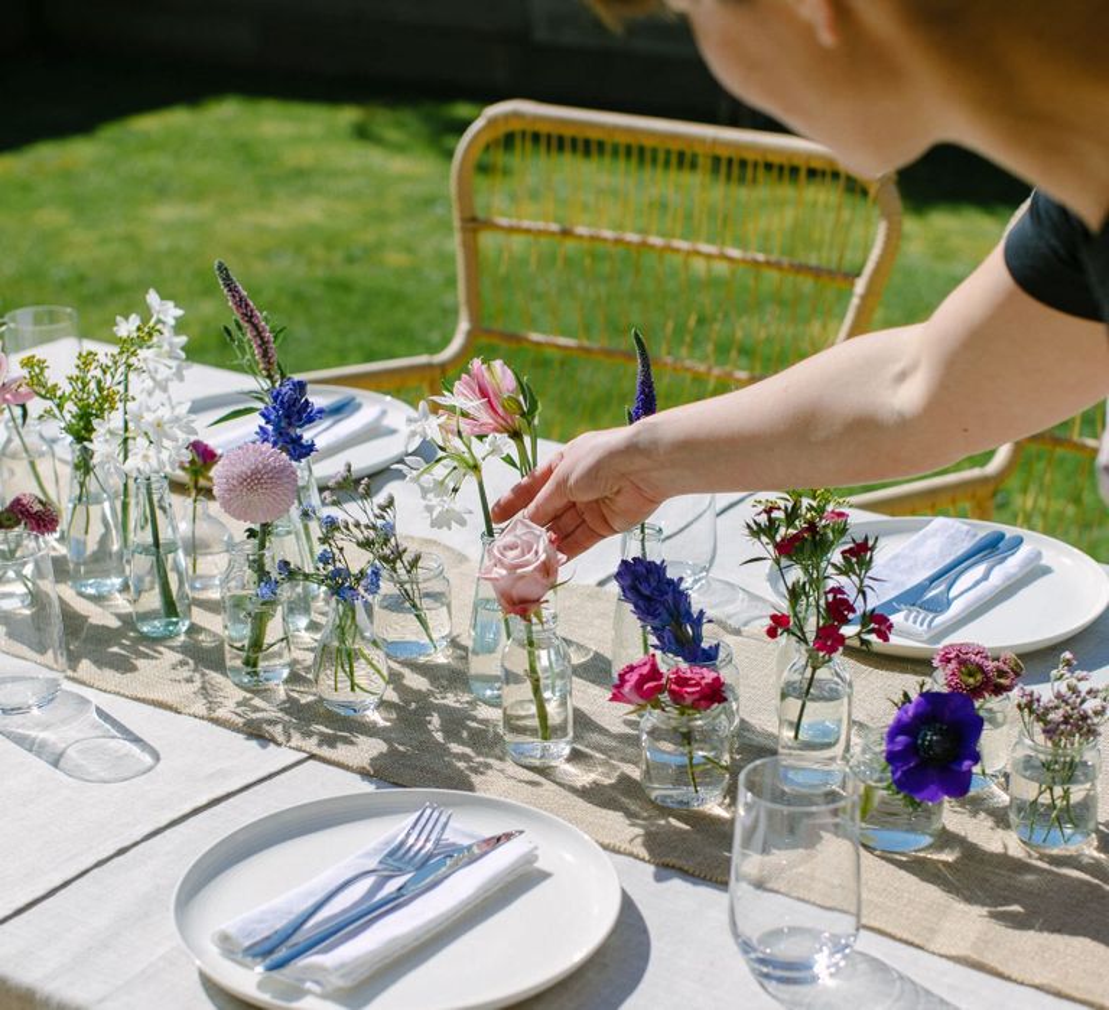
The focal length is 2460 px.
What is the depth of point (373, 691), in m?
1.824
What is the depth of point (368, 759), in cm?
175.0
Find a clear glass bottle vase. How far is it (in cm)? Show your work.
Position in the image: (485, 638)
Endpoints: (484, 533), (487, 704)
Apparent size = sqrt((487 - 484)^2 + (704 - 533)^2) = 171 px
Real size ≈ 12.9 cm
Distance = focal length * real size / apparent size = 2460 * 12.9 / 171 = 185.6 cm
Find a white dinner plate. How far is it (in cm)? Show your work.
Position in the image: (331, 436)
Endpoints: (192, 413), (406, 436)
Apparent size = sqrt((406 - 192)^2 + (436 - 413)^2) = 215 px
Real size ≈ 20.7 cm
Distance = focal length * real size / apparent size = 2460 * 20.7 / 215 = 236.8 cm
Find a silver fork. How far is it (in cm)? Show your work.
Position in the image: (383, 867)
Endpoints: (246, 957), (449, 817)
Apparent size = sqrt((449 - 246)^2 + (957 - 817)^2) = 247 px
Real size ≈ 16.0 cm
Distance = focal length * real size / apparent size = 2460 * 16.0 / 247 = 159.4 cm
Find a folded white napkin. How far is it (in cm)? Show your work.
Position in the image: (386, 928)
Endpoints: (233, 957), (536, 853)
Apparent size = sqrt((536 - 233)^2 + (957 - 853)^2) = 320 px
Real size ≈ 19.8 cm
Distance = focal length * real size / apparent size = 2460 * 19.8 / 320 = 152.2 cm
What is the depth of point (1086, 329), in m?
1.645
